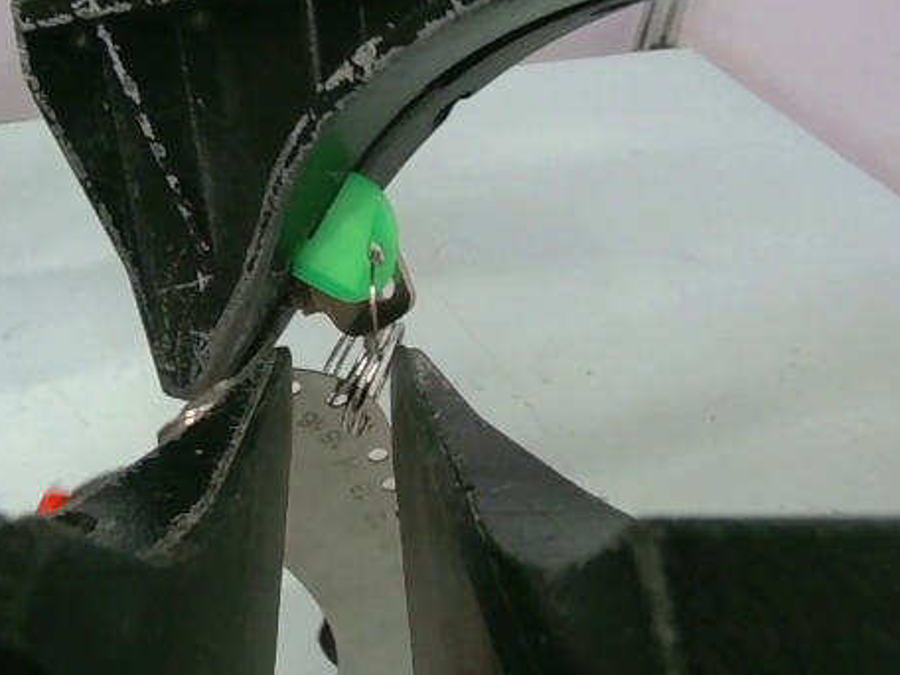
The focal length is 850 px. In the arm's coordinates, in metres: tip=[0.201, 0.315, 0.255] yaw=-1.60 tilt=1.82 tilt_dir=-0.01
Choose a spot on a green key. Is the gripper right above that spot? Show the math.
Green key: pixel (334, 265)
Spot straight below the gripper: (341, 365)
Offset right in the image ≈ -0.003 m
Offset up in the image ≈ 0.002 m
Image right, in the arm's axes = (cos(yaw), sin(yaw)) = (cos(-1.60), sin(-1.60)) = (-0.029, -1.000)
Image up, in the arm's axes = (-sin(yaw), cos(yaw)) = (1.000, -0.029)
Move = offset right * image right + offset up * image up = -0.003 * (-0.029, -1.000) + 0.002 * (1.000, -0.029) = (0.002, 0.003) m
Target = tip + move = (0.201, 0.315) + (0.002, 0.003) = (0.203, 0.318) m
Length of the move = sqrt(0.002^2 + 0.003^2) = 0.004 m
Lined up (within 0.02 m)? 0.004 < 0.02, so yes
